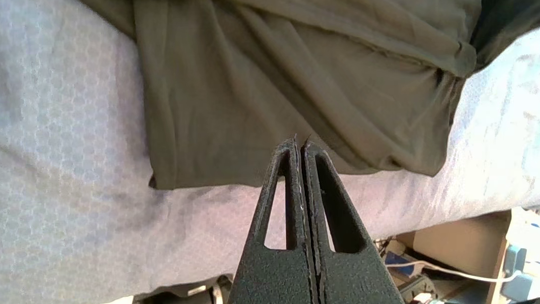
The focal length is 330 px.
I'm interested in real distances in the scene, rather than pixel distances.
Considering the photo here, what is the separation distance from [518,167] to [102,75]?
3.036 ft

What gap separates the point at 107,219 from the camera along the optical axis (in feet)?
0.792

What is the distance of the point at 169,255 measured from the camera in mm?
287

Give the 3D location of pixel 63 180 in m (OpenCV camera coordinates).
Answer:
(-0.134, 0.019, 0.214)

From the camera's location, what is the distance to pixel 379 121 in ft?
1.273

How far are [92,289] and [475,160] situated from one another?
65.6cm

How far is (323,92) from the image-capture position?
0.313 metres

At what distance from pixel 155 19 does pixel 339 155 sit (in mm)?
216

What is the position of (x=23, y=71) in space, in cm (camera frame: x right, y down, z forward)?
(-14.2, -4.6, 19.0)

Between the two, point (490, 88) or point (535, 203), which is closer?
point (490, 88)

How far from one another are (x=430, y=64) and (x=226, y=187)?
312mm

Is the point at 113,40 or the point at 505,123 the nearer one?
the point at 113,40

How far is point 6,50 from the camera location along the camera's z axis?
0.184 meters

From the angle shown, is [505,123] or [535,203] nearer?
[505,123]

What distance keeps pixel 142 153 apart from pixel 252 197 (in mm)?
115

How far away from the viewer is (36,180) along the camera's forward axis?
0.673ft

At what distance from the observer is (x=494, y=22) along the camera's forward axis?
1.616ft

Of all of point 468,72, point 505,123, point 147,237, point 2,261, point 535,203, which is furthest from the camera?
point 535,203

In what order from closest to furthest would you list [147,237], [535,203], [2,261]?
[2,261] → [147,237] → [535,203]

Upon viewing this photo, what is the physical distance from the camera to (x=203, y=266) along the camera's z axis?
12.90 inches

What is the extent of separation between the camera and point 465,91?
1.739 ft

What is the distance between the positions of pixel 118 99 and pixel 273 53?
12.7cm

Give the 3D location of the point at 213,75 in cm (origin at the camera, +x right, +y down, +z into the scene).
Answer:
(-4.3, -5.8, 25.2)
